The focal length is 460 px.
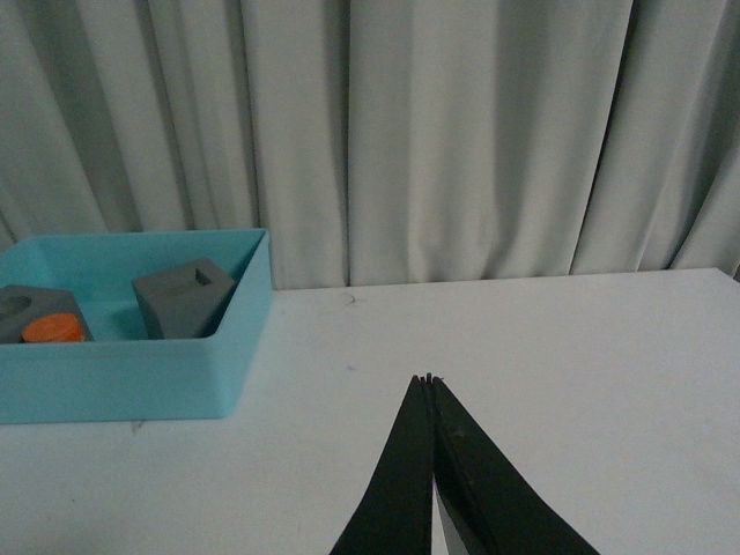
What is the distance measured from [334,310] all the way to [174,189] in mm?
250

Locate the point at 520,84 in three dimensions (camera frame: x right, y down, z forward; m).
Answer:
(0.169, -0.224, 0.517)

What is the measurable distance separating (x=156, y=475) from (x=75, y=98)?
42.1 centimetres

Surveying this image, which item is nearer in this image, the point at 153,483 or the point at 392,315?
the point at 153,483

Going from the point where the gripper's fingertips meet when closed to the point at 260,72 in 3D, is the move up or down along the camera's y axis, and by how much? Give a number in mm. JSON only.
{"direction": "up", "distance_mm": 243}

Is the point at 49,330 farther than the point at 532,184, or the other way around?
the point at 532,184

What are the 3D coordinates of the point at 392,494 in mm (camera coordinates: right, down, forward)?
(3, 30, 66)

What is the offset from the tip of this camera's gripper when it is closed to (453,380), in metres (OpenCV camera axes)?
(0.080, 0.081, 0.386)

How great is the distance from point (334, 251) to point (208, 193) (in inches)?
6.90

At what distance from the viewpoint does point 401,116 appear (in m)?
0.513

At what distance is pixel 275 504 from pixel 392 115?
405mm

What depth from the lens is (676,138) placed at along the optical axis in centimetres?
54.3

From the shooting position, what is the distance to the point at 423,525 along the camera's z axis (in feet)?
0.200

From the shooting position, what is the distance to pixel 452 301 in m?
0.617

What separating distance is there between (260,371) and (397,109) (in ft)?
1.072

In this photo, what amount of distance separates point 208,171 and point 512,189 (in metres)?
0.375

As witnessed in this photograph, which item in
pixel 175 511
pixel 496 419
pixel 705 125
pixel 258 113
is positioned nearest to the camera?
pixel 175 511

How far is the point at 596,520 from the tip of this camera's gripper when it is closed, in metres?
0.339

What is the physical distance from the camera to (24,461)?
0.409 m

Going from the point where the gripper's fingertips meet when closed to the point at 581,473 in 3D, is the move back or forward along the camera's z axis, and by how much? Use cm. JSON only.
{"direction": "forward", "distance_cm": 28.5}

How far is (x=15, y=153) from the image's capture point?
52.3 centimetres

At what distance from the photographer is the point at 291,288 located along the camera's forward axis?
0.651 metres

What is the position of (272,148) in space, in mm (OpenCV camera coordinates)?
(-113, -154, 528)

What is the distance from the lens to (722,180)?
58.1 centimetres

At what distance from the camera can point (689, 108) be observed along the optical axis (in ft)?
1.718

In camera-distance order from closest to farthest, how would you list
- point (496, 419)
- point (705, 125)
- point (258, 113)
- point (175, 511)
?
point (175, 511) < point (496, 419) < point (258, 113) < point (705, 125)

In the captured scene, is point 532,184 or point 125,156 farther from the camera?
point 532,184
